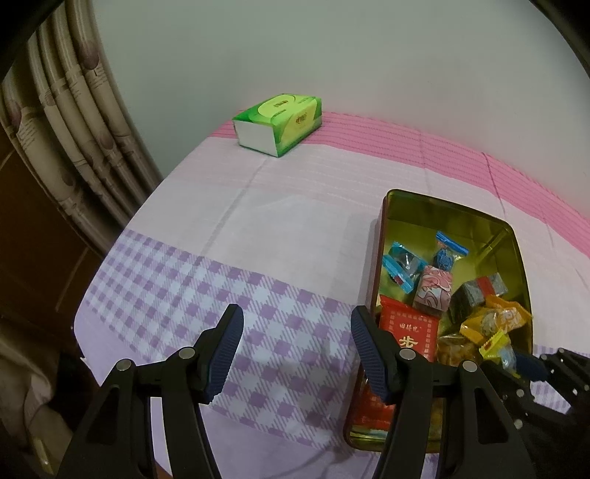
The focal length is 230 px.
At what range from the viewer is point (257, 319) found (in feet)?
0.663

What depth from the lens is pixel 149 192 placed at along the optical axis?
829mm

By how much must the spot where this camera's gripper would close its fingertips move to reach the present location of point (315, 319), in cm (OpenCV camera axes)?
(1.9, 2.9, 7.0)

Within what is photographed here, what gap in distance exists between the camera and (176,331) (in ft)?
0.658

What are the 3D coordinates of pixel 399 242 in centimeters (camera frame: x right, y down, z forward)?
(11.7, -0.8, 23.5)

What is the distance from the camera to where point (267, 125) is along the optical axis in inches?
11.75

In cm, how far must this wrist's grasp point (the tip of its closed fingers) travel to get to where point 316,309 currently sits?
8.0

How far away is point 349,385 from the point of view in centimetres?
16.5

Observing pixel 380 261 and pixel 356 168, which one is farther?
pixel 356 168

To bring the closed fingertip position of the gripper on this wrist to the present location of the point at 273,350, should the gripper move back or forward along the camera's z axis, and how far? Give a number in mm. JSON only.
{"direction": "forward", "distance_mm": 55}

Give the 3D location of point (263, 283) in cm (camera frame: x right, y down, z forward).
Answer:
(-3.1, 3.4, 22.1)

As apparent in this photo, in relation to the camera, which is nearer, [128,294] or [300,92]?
[128,294]

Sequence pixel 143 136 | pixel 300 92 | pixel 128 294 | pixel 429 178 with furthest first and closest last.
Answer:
1. pixel 143 136
2. pixel 300 92
3. pixel 429 178
4. pixel 128 294

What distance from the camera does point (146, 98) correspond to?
51.4cm

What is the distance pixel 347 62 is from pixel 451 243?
0.379 m

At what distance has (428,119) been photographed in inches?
13.52

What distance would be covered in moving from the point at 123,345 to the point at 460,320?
0.363m

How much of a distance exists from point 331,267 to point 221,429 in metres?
0.192

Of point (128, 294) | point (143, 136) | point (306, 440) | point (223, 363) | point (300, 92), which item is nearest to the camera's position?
point (223, 363)

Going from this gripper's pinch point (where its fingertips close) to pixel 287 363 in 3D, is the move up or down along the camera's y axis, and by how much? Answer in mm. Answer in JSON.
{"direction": "down", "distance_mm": 64}

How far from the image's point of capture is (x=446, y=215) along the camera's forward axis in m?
0.216

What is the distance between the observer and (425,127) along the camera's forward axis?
0.361m

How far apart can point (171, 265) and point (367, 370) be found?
244 millimetres

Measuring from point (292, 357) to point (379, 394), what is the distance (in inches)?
5.03

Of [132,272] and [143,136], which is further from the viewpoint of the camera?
[143,136]

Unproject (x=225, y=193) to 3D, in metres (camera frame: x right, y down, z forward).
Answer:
(-0.098, -0.079, 0.303)

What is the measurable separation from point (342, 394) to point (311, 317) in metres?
0.078
